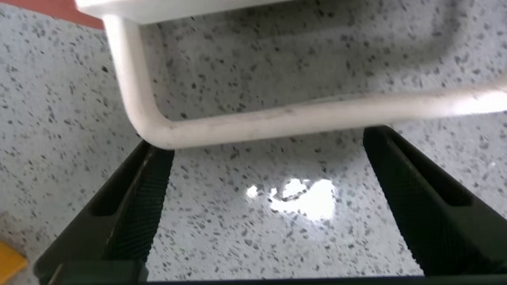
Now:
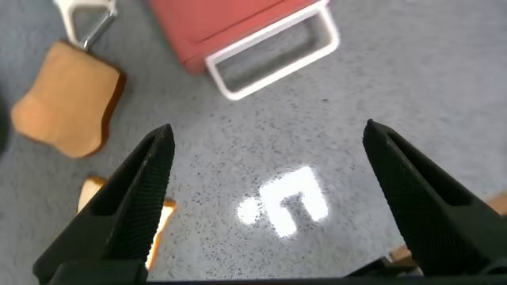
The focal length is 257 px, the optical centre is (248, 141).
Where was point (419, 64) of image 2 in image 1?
out of view
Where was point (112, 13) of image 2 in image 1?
out of view
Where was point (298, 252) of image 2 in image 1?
out of view
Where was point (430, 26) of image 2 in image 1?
out of view
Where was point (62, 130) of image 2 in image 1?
out of view
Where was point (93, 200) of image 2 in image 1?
on the gripper
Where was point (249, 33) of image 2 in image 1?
out of view
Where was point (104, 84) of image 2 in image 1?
out of view
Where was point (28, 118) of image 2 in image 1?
out of view
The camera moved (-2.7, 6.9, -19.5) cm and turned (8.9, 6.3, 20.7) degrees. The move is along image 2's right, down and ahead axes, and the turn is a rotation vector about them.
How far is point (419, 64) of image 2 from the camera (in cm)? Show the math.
Match in image 1: out of view, so can't triangulate
Estimated depth: about 35.0 cm
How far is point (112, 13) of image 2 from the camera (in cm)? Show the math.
Match in image 1: out of view, so can't triangulate
Estimated depth: about 29.9 cm
